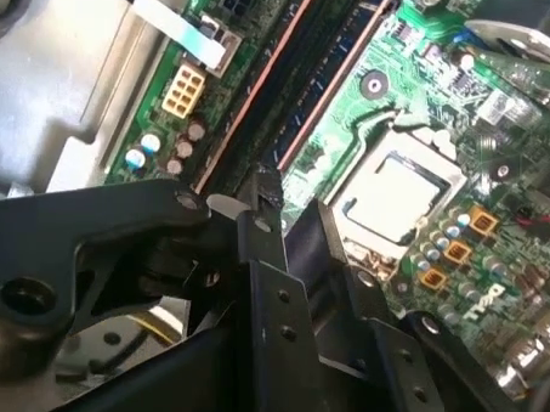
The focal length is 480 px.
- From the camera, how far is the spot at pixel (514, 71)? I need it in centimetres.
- 17.0 cm.
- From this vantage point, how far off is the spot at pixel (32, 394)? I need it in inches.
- 2.5 in.
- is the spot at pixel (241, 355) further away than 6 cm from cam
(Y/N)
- Y.
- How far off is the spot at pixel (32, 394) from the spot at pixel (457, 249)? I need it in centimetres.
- 21.0 cm.
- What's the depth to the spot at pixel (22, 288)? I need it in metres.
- 0.068 m.
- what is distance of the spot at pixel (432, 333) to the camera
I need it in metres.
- 0.112 m.
